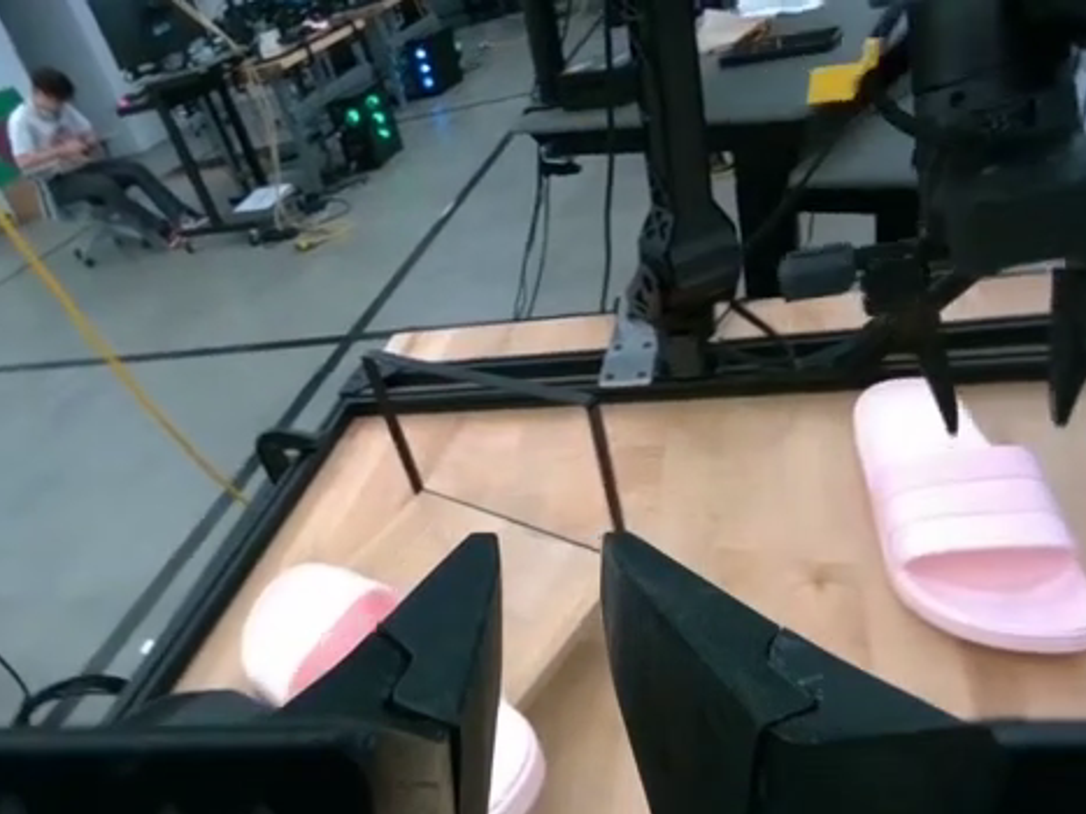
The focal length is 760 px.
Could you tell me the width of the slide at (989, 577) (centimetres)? 10 cm
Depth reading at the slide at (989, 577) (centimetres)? It's about 44 cm away.
